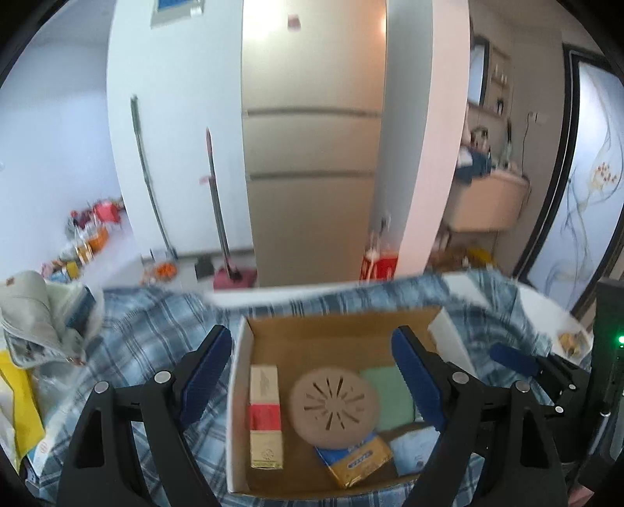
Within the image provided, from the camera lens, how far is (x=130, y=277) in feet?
4.602

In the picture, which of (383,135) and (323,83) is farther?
(383,135)

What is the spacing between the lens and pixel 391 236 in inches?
53.59

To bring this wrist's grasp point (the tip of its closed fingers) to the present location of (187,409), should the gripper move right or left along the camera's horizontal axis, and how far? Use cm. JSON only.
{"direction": "left", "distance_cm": 4.1}

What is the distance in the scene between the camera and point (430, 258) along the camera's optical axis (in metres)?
1.701

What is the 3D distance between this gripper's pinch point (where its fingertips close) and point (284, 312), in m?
0.187

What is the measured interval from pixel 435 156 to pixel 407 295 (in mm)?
951

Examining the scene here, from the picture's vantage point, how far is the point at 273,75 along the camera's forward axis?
0.622m

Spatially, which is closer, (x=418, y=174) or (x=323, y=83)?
(x=323, y=83)

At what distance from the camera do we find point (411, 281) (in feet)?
1.224

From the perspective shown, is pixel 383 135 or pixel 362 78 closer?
pixel 362 78

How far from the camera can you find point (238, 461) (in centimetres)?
14.0

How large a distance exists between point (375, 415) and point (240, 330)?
0.508 feet

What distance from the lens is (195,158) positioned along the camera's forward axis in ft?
3.901

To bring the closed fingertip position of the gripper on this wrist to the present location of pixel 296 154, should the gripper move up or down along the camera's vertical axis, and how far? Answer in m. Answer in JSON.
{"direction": "up", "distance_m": 0.436}

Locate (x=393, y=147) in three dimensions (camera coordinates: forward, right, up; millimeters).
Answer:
(1185, 460, 651)

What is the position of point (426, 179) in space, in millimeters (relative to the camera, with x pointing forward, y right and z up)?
(1041, 564, 411)

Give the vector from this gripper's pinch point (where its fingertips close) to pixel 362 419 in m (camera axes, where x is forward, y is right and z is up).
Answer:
(0.039, 0.043, -0.098)

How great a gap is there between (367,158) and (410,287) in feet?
2.228

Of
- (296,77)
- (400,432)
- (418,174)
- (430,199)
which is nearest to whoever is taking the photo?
(400,432)

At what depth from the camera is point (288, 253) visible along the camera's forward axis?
1.085 metres

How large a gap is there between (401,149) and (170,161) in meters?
1.325

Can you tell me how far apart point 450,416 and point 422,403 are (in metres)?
0.018

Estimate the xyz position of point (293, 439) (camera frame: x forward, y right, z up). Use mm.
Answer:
(179, -18, -165)

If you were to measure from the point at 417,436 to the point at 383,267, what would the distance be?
3.923 feet

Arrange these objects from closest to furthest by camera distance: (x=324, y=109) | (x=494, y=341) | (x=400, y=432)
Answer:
(x=400, y=432), (x=494, y=341), (x=324, y=109)

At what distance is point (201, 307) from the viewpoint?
0.300m
